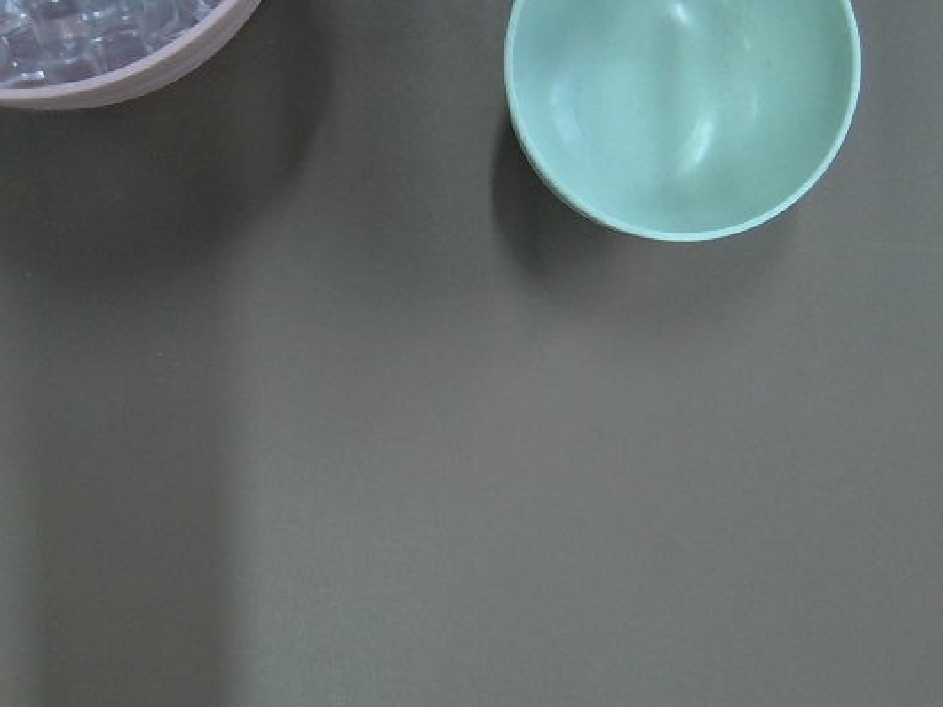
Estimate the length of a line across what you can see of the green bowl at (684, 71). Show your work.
True span ≈ 13.5 cm
Edge pixels: (507, 90), (858, 90)
Span in pixels = 858 − 507 = 351 px
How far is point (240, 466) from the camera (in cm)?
36.7
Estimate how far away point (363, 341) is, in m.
0.368
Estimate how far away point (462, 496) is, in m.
0.370
